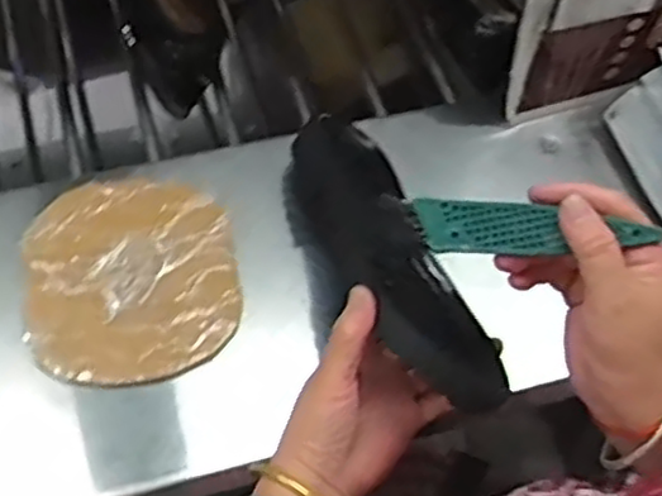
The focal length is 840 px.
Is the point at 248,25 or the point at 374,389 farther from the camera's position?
the point at 248,25

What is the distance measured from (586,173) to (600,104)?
58mm

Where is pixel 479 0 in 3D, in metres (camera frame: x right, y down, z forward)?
(0.130, -0.217, 0.742)

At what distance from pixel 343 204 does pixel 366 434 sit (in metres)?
0.146

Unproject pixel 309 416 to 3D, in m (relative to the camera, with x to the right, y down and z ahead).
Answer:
(-0.012, 0.096, 0.475)

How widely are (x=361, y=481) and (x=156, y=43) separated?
39.3 cm

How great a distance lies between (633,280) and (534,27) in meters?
0.249

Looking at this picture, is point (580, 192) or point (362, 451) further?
point (362, 451)

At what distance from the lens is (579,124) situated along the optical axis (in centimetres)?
69.4

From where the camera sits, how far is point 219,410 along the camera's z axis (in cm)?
93.8

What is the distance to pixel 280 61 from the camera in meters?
1.158

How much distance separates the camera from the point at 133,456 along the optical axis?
3.068ft

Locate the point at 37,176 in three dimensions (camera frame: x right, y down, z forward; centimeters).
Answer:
(-32.9, -8.0, 92.8)

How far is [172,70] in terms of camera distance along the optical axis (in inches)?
27.18

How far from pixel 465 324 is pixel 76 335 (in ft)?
0.829

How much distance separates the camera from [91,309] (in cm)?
55.4

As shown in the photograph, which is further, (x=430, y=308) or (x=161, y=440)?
(x=161, y=440)

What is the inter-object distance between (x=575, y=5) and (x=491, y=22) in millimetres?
126

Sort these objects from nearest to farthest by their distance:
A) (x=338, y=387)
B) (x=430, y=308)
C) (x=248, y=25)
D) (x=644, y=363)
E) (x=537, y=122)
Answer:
(x=644, y=363) → (x=338, y=387) → (x=430, y=308) → (x=537, y=122) → (x=248, y=25)

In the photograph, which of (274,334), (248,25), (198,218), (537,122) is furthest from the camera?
(248,25)

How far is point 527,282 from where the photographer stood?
1.527ft

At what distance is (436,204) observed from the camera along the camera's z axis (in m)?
0.453

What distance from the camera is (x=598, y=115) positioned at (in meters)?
0.691
